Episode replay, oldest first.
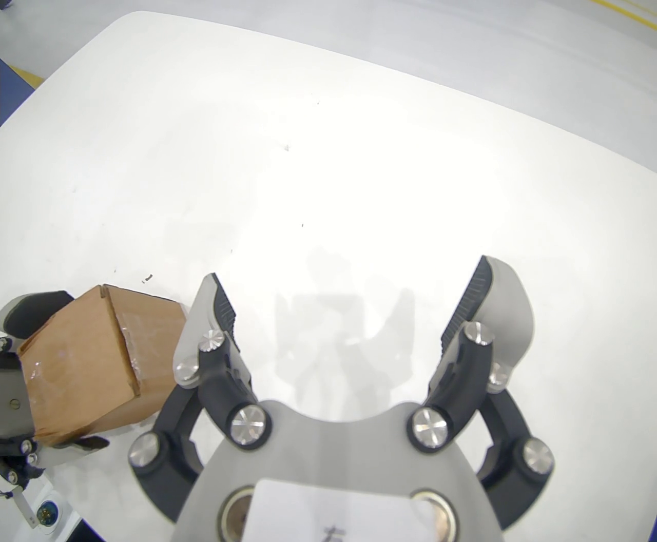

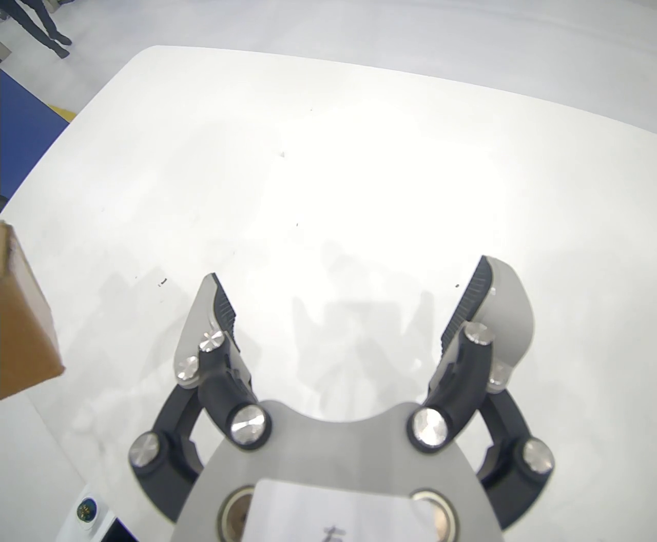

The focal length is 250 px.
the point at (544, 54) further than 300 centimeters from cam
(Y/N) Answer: N
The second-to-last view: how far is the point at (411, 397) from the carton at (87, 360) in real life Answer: Roughly 23.3 centimeters
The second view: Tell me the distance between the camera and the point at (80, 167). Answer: Roughly 38.6 centimeters
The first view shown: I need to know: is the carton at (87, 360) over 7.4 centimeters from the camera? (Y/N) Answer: Y
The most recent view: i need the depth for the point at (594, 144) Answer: Roughly 24.9 centimeters
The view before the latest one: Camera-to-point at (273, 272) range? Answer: Roughly 24.2 centimeters
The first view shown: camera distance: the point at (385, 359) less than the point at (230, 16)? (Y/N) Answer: Y
